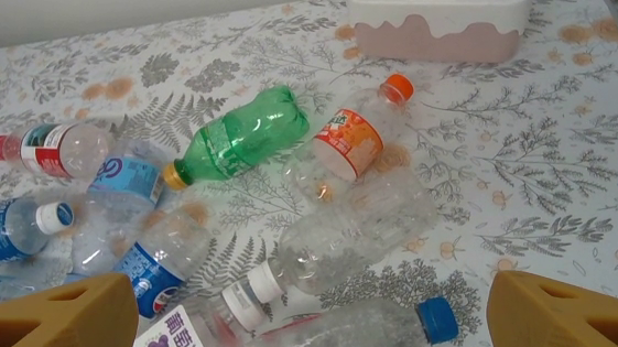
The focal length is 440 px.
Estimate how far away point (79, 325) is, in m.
0.073
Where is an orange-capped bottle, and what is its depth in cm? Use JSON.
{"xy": [353, 131], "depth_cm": 39.7}
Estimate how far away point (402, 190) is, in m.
0.375
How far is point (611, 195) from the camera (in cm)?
37.2
